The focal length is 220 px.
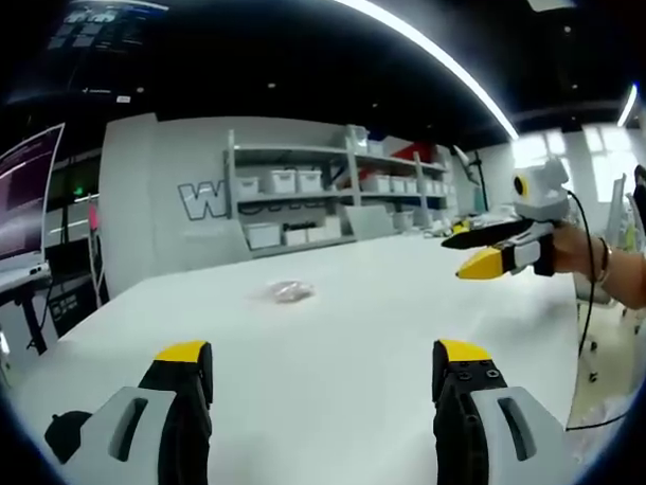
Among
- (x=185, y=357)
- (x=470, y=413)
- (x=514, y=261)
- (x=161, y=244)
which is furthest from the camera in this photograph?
(x=161, y=244)

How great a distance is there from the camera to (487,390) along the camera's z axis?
2.09 inches

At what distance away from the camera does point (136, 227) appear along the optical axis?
1486 mm

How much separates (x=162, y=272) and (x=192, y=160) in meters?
1.089

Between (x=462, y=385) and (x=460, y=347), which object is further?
(x=460, y=347)

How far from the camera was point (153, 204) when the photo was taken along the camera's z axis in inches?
62.45

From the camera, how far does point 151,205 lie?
1.580 metres

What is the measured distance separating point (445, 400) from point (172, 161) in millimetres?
2353

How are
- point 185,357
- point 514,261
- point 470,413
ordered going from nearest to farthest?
point 470,413 < point 185,357 < point 514,261

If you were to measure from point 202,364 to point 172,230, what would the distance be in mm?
2083

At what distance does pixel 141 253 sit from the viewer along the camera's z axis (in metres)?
1.516

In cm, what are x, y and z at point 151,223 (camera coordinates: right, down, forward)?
(-153.6, -18.4, 158.3)

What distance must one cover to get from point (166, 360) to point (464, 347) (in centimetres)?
14.7

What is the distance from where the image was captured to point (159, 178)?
1614 millimetres

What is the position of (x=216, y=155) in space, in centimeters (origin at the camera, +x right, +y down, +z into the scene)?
(-106.2, -88.2, 194.8)

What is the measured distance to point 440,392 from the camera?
0.235 feet

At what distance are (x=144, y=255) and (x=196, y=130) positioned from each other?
1314 millimetres

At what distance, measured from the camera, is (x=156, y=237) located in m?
1.609

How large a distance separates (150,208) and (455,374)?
2.238 metres

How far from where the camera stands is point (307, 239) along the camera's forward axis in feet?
6.632

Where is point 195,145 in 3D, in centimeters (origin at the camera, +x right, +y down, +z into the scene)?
(-126.2, -97.1, 181.5)

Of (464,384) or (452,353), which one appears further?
(452,353)

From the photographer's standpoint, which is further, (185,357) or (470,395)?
(185,357)
